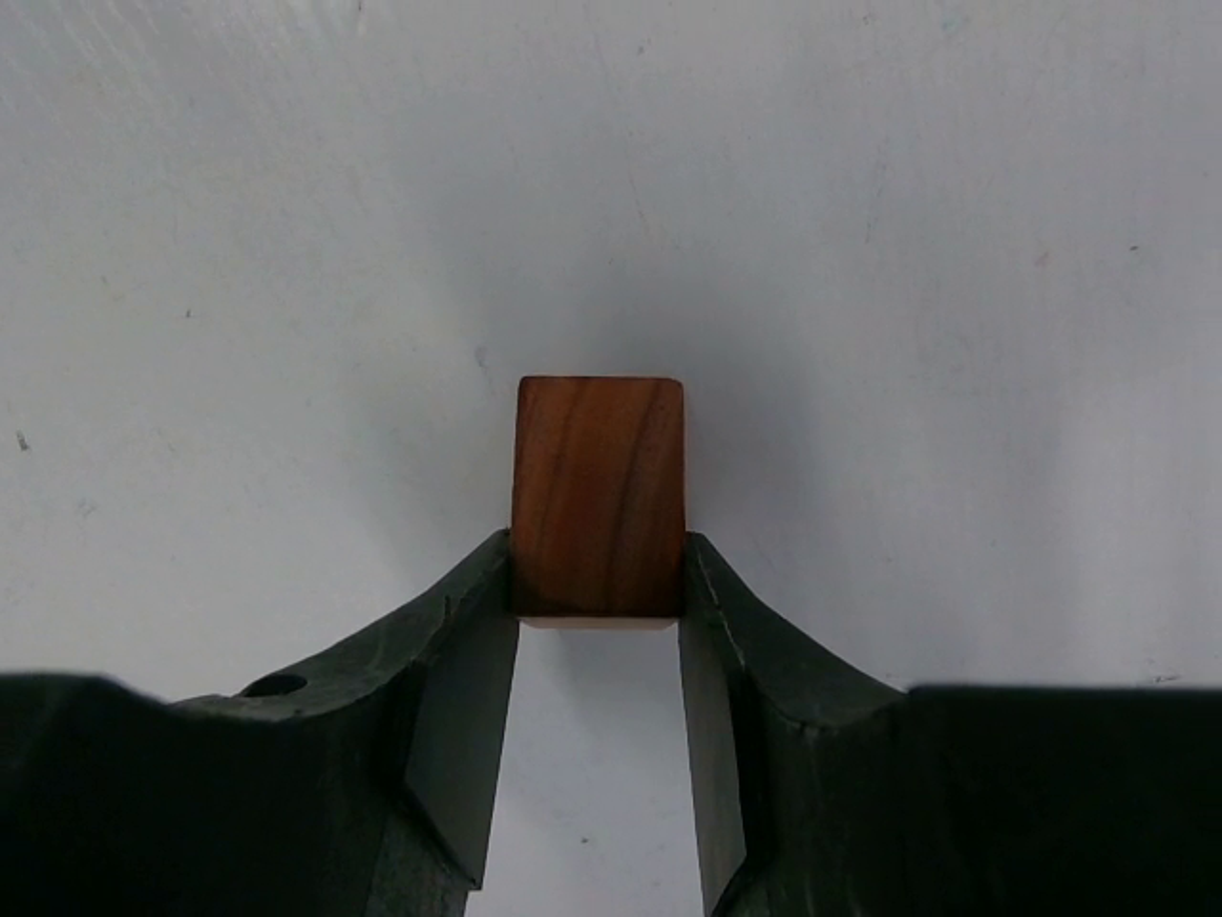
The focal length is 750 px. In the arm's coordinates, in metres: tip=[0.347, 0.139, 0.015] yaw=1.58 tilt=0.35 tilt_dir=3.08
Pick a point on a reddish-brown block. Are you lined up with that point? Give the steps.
Reddish-brown block: at (598, 499)
Going straight down, the gripper lands at: (599, 547)
Gap right in the image ≈ 0.000 m
Gap up in the image ≈ 0.017 m
Image right, in the arm's axes = (cos(yaw), sin(yaw)) = (cos(1.58), sin(1.58)) = (-0.009, 1.000)
Image up, in the arm's axes = (-sin(yaw), cos(yaw)) = (-1.000, -0.009)
Move = gap right × image right + gap up × image up = 0.000 × (-0.009, 1.000) + 0.017 × (-1.000, -0.009) = (-0.017, 0.000) m
Goal = tip + move = (0.347, 0.139) + (-0.017, 0.000) = (0.330, 0.139) m
Distance to move = √((-0.017)² + 0.000²) = 0.017 m
Lined up (within 0.02 m)? 0.017 < 0.02, so yes
